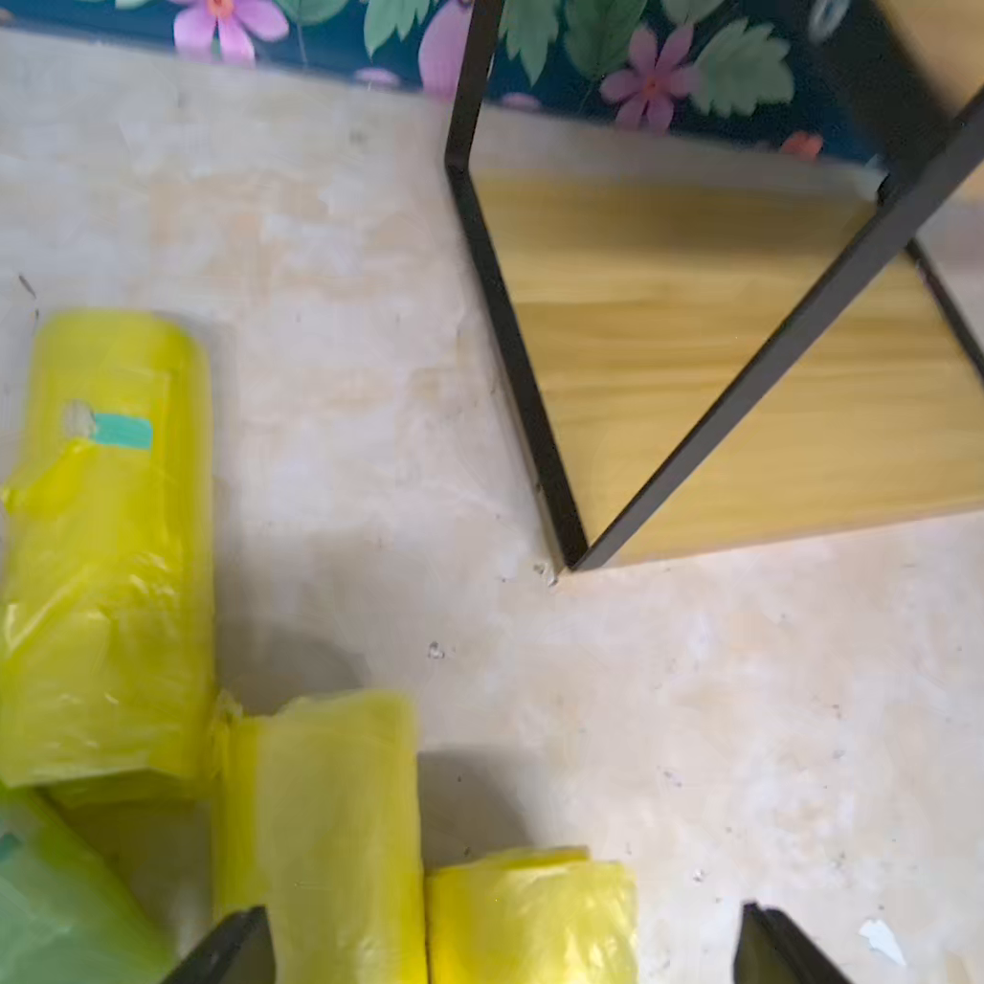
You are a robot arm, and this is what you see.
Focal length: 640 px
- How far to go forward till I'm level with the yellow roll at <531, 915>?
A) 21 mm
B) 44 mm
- B) 44 mm
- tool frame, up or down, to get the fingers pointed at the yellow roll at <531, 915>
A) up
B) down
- B) down
